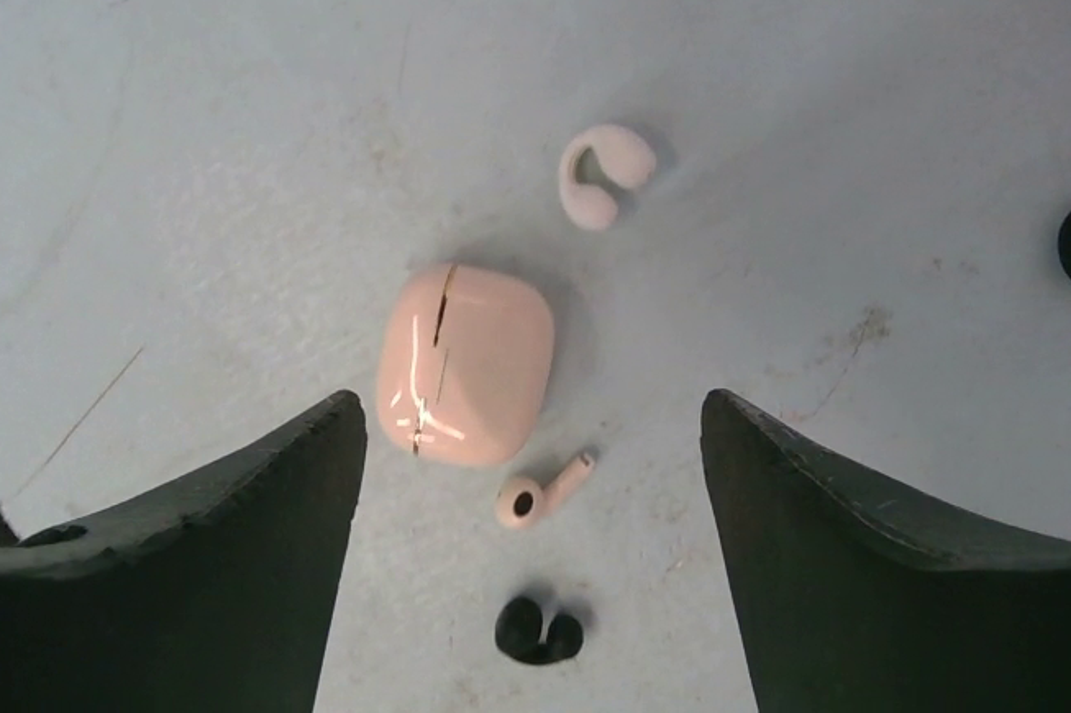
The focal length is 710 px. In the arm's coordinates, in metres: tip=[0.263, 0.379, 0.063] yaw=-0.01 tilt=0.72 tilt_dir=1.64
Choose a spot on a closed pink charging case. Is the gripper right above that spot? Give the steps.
Closed pink charging case: at (464, 363)
Spot straight below the gripper: (540, 363)
Gap right in the picture ~ -0.019 m
Gap up in the picture ~ 0.002 m
Picture right, in the arm's axes = (cos(yaw), sin(yaw)) = (cos(-0.01), sin(-0.01)) = (1.000, -0.010)
Picture up, in the arm's axes = (-sin(yaw), cos(yaw)) = (0.010, 1.000)
Move = gap right * picture right + gap up * picture up = -0.019 * (1.000, -0.010) + 0.002 * (0.010, 1.000) = (-0.019, 0.002) m
Goal = tip + move = (0.263, 0.379) + (-0.019, 0.002) = (0.244, 0.381) m
Distance to move = sqrt((-0.019)**2 + 0.002**2) = 0.019 m
Lined up (within 0.02 m)? 0.019 < 0.02, so yes
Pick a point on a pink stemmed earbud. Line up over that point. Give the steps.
Pink stemmed earbud: at (545, 492)
Spot straight below the gripper: (540, 363)
Gap right in the picture ~ 0.000 m
Gap up in the picture ~ -0.042 m
Picture right, in the arm's axes = (cos(yaw), sin(yaw)) = (cos(-0.01), sin(-0.01)) = (1.000, -0.010)
Picture up, in the arm's axes = (-sin(yaw), cos(yaw)) = (0.010, 1.000)
Move = gap right * picture right + gap up * picture up = 0.000 * (1.000, -0.010) + (-0.042) * (0.010, 1.000) = (0.000, -0.042) m
Goal = tip + move = (0.263, 0.379) + (0.000, -0.042) = (0.263, 0.337) m
Distance to move = sqrt(0.000**2 + (-0.042)**2) = 0.042 m
Lined up to begin with (within 0.02 m)? 0.042 >= 0.02, so no
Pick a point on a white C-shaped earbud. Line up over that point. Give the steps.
White C-shaped earbud: at (633, 156)
Spot straight below the gripper: (540, 363)
Gap right in the picture ~ 0.023 m
Gap up in the picture ~ 0.053 m
Picture right, in the arm's axes = (cos(yaw), sin(yaw)) = (cos(-0.01), sin(-0.01)) = (1.000, -0.010)
Picture up, in the arm's axes = (-sin(yaw), cos(yaw)) = (0.010, 1.000)
Move = gap right * picture right + gap up * picture up = 0.023 * (1.000, -0.010) + 0.053 * (0.010, 1.000) = (0.024, 0.053) m
Goal = tip + move = (0.263, 0.379) + (0.024, 0.053) = (0.287, 0.432) m
Distance to move = sqrt(0.024**2 + 0.053**2) = 0.058 m
Lined up to begin with (within 0.02 m)? 0.058 >= 0.02, so no
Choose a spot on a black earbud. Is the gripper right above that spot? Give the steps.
Black earbud: at (537, 633)
Spot straight below the gripper: (540, 363)
Gap right in the picture ~ -0.002 m
Gap up in the picture ~ -0.085 m
Picture right, in the arm's axes = (cos(yaw), sin(yaw)) = (cos(-0.01), sin(-0.01)) = (1.000, -0.010)
Picture up, in the arm's axes = (-sin(yaw), cos(yaw)) = (0.010, 1.000)
Move = gap right * picture right + gap up * picture up = -0.002 * (1.000, -0.010) + (-0.085) * (0.010, 1.000) = (-0.003, -0.085) m
Goal = tip + move = (0.263, 0.379) + (-0.003, -0.085) = (0.260, 0.294) m
Distance to move = sqrt((-0.003)**2 + (-0.085)**2) = 0.085 m
Lined up (within 0.02 m)? 0.085 >= 0.02, so no
